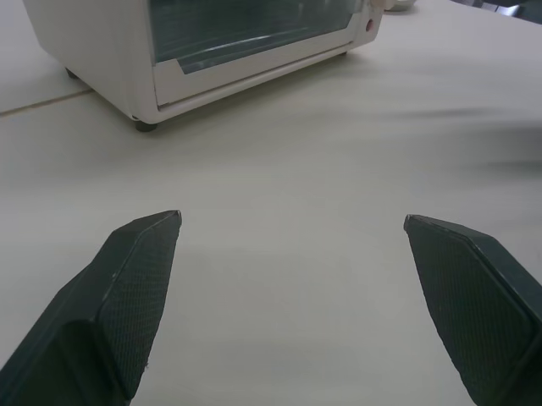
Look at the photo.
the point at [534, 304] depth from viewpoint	5.9 cm
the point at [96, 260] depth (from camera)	6.7 cm
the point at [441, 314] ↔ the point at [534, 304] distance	2.4 cm
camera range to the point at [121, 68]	21.9 cm
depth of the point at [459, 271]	7.4 cm
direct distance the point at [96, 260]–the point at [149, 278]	1.3 cm
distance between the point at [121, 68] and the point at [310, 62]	18.9 cm
